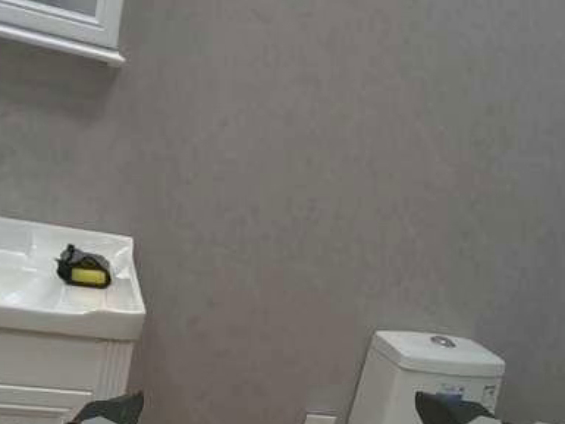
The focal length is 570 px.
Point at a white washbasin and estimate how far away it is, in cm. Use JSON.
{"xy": [12, 314], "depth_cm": 83.7}
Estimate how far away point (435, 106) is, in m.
1.435
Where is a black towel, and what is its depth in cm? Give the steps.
Pixel: (85, 269)
Opposite edges: (56, 259), (112, 281)
Apparent size = √((112 - 56)² + (281 - 259)²) = 60 px
Real size ≈ 11.6 cm
Depth = focal length × real size / apparent size = 570 × 11.6 / 60 = 110.2 cm
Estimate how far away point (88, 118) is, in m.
1.240
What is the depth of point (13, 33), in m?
1.061
